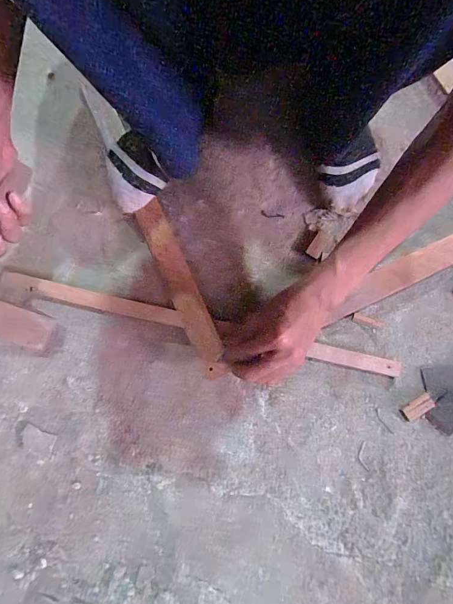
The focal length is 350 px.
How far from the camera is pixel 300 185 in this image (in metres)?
0.49

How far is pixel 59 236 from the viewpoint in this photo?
0.51 metres

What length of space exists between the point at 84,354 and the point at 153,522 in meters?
0.22

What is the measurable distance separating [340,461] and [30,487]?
1.223 ft

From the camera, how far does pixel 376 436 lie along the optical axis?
415mm

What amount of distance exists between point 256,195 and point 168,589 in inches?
19.52

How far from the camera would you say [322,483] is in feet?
1.34

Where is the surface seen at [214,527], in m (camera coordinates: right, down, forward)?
(-0.010, 0.258, 0.411)

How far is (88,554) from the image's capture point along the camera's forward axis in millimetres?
433

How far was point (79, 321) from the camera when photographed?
47.8 centimetres

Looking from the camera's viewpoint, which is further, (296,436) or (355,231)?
(296,436)

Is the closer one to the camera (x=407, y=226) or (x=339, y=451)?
(x=407, y=226)

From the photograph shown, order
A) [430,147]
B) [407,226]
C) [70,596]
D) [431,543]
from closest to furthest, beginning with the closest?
[430,147] → [407,226] → [431,543] → [70,596]

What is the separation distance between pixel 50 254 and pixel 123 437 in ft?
0.87

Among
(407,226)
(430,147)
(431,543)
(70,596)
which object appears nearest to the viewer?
(430,147)

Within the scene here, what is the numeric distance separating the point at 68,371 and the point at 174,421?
0.504 ft

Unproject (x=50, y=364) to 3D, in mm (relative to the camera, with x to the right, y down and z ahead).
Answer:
(-222, 79, 477)

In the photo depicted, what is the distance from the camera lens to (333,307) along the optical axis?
0.38 m

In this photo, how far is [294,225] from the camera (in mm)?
489

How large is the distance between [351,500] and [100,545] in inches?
11.69

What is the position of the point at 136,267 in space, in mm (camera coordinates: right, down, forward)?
(-116, -47, 477)

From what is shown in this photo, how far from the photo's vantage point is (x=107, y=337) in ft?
1.56

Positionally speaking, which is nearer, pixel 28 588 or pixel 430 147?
pixel 430 147
